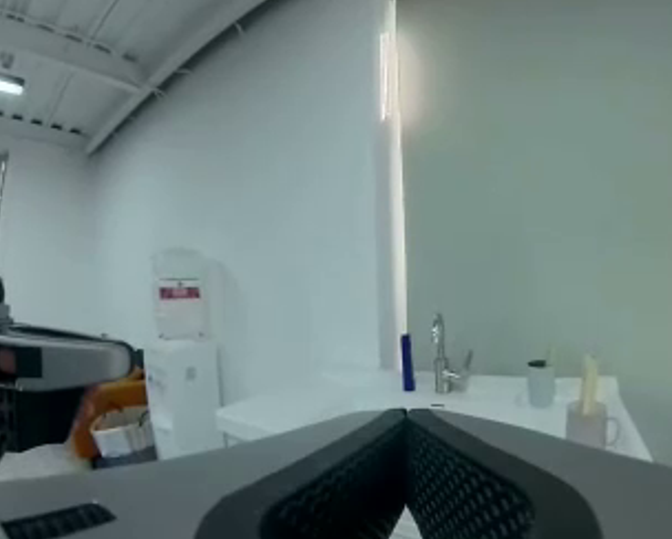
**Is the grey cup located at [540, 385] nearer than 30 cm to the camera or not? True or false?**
false

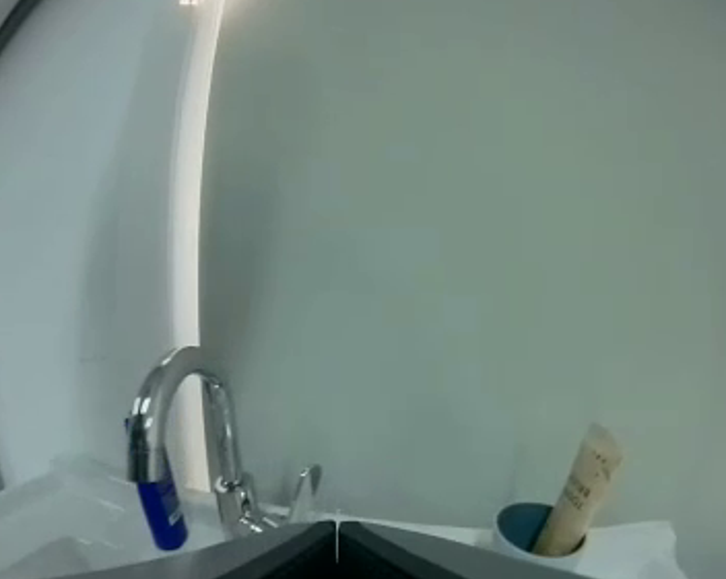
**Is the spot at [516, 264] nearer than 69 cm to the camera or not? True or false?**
true

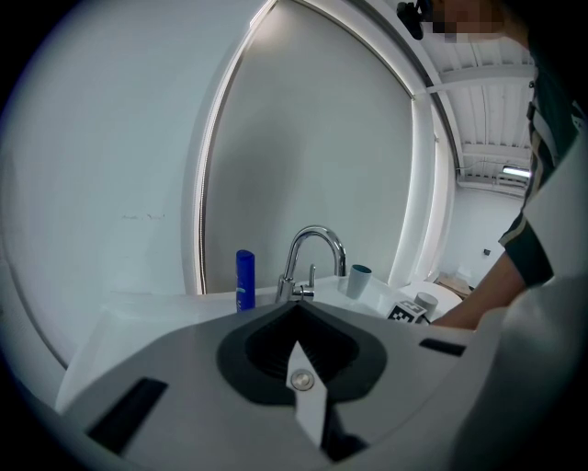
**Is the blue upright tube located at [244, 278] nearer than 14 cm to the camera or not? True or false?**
false

